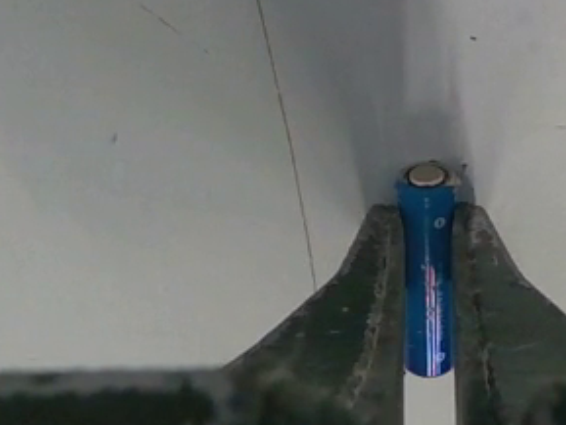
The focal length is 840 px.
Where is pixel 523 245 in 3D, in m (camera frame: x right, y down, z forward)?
(0.044, 0.006, 0.151)

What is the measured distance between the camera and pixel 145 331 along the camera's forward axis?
17.1 cm

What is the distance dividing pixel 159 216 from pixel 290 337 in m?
0.07

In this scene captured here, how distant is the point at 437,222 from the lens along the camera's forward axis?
13.6 centimetres

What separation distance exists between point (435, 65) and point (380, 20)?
0.038 feet

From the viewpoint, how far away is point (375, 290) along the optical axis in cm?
10.5

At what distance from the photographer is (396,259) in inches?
4.72

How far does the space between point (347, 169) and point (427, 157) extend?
14 millimetres

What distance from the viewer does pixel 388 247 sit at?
124 millimetres

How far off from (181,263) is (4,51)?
0.05 meters

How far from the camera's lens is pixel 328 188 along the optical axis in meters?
0.15

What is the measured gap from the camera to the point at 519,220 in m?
0.15

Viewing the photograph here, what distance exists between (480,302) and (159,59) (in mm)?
67

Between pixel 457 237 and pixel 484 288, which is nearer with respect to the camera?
pixel 484 288

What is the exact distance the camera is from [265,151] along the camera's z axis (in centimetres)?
14.5

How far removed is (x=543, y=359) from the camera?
0.08m

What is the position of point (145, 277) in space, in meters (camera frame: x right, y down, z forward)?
(-0.024, 0.011, 0.163)

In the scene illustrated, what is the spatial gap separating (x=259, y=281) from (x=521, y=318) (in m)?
0.07

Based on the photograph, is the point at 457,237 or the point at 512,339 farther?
the point at 457,237

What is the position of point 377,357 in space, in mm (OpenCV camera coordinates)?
(10, 15, 87)
